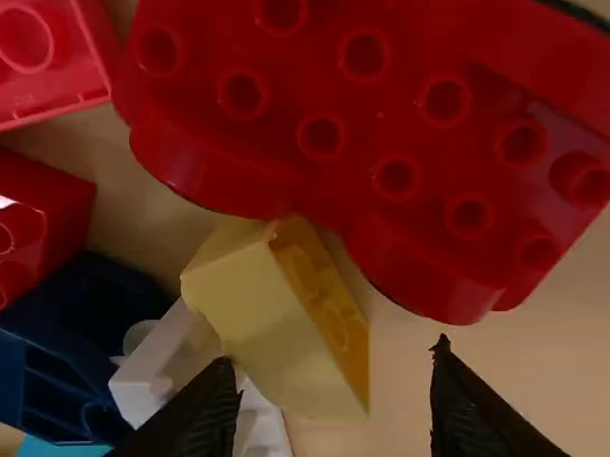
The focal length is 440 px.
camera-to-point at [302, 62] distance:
8 cm
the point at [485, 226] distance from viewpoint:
8 cm
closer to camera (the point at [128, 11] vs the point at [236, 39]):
the point at [236, 39]
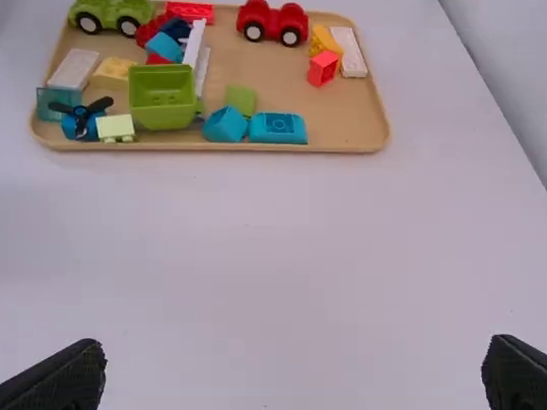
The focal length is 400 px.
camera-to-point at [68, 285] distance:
33 cm
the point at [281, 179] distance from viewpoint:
41 cm
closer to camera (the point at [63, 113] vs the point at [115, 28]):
the point at [63, 113]
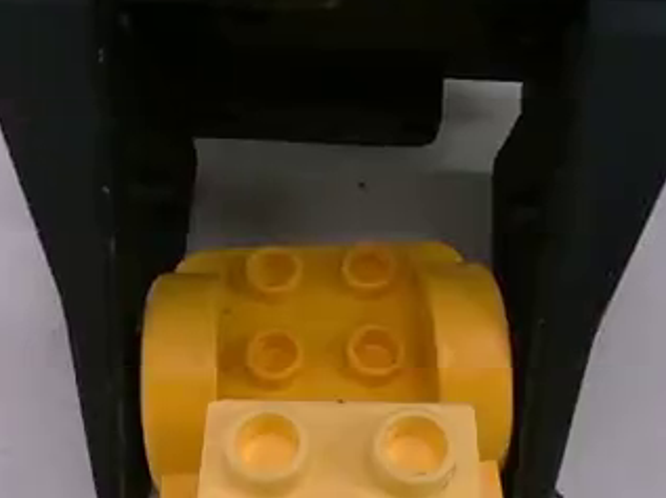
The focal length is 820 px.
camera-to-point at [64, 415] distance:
15 cm
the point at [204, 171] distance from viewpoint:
18 cm
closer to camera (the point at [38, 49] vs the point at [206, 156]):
the point at [38, 49]
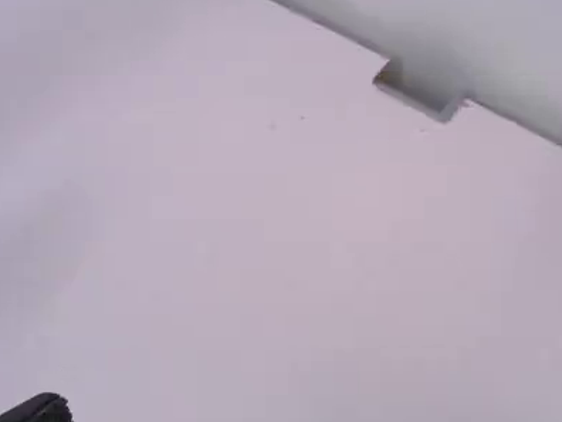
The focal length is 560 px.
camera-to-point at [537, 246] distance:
33 cm
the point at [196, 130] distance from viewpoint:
39 cm
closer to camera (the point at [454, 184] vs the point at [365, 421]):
the point at [365, 421]
